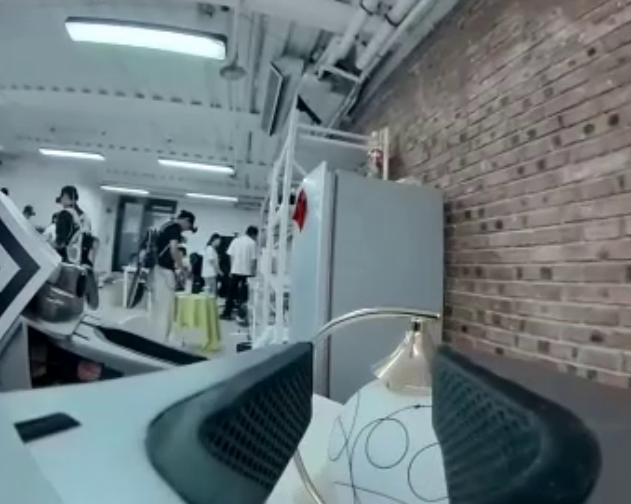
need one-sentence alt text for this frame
A wide-angle gripper view of a white rounded object with black squiggles and a gold top between two dark jaws, with a brick wall and people in a workshop-like room behind.
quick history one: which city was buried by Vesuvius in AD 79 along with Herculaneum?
Pompeii
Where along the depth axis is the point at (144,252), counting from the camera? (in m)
2.95
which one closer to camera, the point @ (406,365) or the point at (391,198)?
point @ (406,365)
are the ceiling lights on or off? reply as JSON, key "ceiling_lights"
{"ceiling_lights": "on"}
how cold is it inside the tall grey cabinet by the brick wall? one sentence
I can't tell its inside temperature from a photo, or even whether it's cooled at all.
